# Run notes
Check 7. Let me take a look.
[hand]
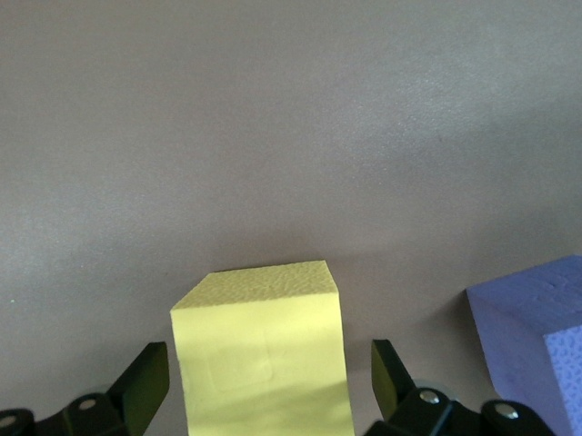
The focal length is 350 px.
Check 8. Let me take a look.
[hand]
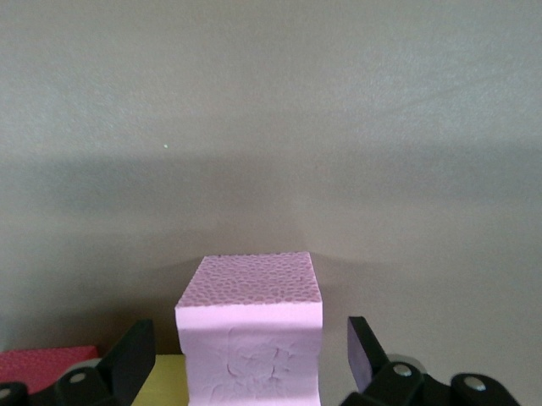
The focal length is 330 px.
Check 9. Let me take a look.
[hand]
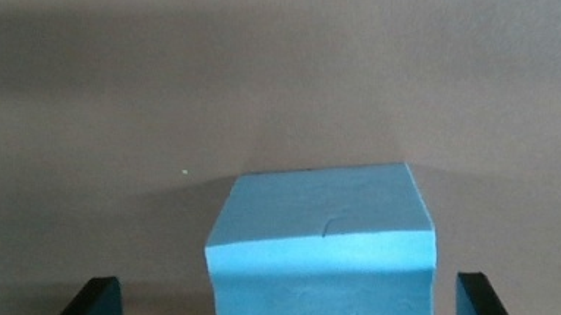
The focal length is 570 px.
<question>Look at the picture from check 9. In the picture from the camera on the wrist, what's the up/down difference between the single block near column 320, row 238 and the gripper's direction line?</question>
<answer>up: 0.023 m</answer>
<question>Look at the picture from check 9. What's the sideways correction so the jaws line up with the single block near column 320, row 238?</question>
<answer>right: 0.009 m</answer>
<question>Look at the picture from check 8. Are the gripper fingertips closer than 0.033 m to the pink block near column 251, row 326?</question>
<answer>nope</answer>
